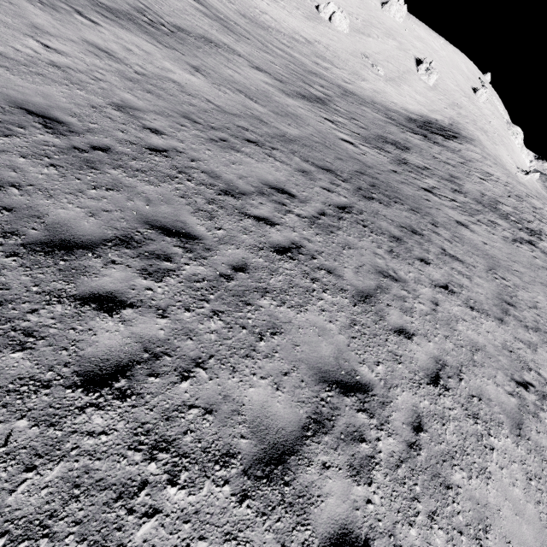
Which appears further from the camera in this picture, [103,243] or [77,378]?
[103,243]

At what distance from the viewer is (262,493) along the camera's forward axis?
9.91 feet

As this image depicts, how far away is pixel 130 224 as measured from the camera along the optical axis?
483 centimetres

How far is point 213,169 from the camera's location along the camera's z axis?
7.42m

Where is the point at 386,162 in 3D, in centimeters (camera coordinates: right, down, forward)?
(690, -675, 1667)

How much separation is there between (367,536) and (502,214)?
2458cm

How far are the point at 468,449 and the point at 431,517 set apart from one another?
65.4 inches

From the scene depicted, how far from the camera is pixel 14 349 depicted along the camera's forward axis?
292 centimetres

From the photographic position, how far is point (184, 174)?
6645mm

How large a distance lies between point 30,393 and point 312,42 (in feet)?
194

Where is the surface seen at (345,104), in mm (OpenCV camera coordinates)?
(6849, -16008, 25938)

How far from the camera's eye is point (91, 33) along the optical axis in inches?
392

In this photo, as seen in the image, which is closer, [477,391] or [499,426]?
[499,426]

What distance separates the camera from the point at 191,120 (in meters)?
8.98

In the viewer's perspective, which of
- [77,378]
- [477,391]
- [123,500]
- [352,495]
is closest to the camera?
[123,500]

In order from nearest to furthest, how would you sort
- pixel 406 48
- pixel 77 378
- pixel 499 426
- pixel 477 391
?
pixel 77 378 → pixel 499 426 → pixel 477 391 → pixel 406 48

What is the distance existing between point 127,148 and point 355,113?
79.9 ft

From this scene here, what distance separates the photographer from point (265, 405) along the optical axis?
3.68m

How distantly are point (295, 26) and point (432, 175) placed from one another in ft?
145

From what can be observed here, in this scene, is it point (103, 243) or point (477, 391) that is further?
point (477, 391)

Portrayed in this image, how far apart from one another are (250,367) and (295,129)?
1288 cm

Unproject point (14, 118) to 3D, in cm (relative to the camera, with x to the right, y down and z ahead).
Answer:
(-513, -308, 543)

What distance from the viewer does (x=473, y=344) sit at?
7133 mm
